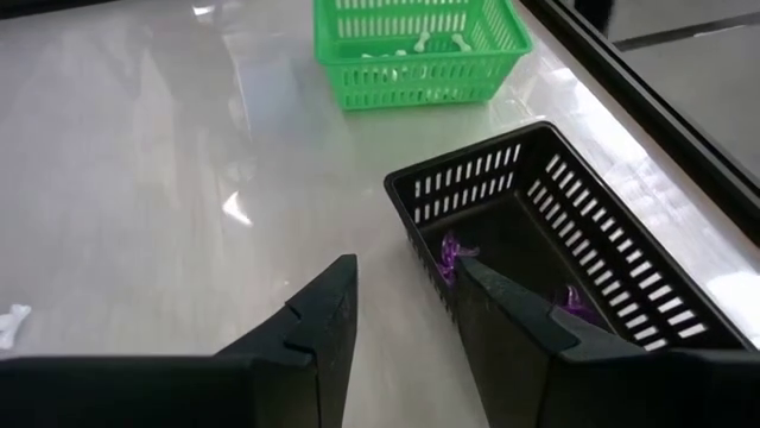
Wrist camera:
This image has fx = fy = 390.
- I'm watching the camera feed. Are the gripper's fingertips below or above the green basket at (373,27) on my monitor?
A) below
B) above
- A
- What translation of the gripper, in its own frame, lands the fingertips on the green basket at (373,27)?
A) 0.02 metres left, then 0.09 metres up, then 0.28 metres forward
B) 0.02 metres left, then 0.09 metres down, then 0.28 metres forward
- A
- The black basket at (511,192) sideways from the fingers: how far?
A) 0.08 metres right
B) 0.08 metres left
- A
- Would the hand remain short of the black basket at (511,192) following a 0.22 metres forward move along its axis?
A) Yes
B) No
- B
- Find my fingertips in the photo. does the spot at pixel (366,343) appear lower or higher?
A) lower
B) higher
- A
